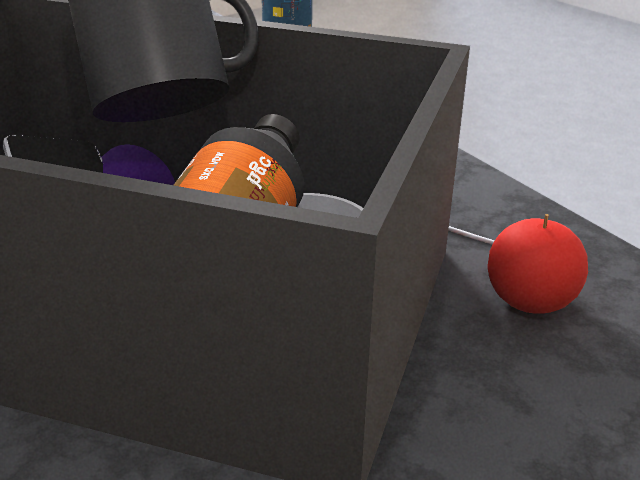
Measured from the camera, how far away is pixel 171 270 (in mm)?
409

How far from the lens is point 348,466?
442mm

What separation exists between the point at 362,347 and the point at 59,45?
1.327ft

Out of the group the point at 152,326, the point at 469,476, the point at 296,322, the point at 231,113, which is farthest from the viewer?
the point at 231,113

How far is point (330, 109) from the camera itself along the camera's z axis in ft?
2.02

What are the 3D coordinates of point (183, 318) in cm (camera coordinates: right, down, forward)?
(-7.0, 4.0, 42.3)

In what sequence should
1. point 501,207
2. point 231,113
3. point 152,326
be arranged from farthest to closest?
point 501,207 > point 231,113 > point 152,326

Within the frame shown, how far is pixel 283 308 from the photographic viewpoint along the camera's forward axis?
39.9 cm

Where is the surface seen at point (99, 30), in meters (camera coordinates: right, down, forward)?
(-0.138, -0.131, 0.519)

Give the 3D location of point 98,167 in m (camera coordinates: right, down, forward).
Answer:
(-0.164, -0.054, 0.616)

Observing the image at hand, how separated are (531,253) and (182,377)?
0.25 meters

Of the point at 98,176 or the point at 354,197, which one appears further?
the point at 354,197

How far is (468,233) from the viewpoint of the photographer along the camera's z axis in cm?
68.0

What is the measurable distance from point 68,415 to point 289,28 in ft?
1.00

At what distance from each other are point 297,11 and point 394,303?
0.49m

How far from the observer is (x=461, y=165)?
791 millimetres

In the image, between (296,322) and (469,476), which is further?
(469,476)

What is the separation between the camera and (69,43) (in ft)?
2.15

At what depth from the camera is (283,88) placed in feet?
2.03

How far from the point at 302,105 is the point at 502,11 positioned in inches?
138.82

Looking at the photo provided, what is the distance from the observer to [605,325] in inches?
23.09

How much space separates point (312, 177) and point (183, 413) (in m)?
0.25

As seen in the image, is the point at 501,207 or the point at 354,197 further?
the point at 501,207
